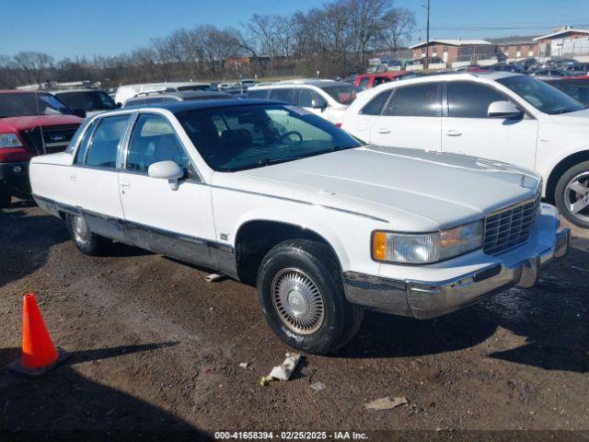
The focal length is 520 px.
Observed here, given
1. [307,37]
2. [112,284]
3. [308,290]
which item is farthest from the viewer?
[307,37]

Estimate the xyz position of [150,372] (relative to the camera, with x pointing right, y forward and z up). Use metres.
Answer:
(-0.97, 3.51, -1.02)

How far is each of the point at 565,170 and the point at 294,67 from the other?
61.1 meters

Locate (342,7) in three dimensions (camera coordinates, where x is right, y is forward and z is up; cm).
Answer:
(598, 6444, 2637)

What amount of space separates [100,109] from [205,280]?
12623 mm

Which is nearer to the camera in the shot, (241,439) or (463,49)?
(241,439)

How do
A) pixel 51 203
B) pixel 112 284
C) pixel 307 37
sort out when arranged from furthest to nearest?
pixel 307 37 → pixel 51 203 → pixel 112 284

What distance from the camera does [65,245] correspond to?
6.61 m

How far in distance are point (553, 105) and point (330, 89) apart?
5567 millimetres

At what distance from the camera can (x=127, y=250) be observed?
6180mm

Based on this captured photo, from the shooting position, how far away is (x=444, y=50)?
78.4 metres

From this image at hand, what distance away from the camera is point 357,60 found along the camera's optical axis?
6075 cm

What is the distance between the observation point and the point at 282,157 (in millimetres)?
4164

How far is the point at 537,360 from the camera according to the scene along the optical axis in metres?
3.38

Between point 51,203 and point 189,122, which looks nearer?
point 189,122

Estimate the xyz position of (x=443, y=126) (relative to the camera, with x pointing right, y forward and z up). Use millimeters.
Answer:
(1926, 6746, 1222)

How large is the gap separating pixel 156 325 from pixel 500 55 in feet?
214

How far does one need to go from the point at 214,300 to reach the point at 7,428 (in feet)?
6.38

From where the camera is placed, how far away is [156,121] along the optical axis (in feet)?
14.8

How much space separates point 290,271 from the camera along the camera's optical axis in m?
3.50

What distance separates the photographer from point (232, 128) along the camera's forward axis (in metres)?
4.36

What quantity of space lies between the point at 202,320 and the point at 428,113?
4.37 m
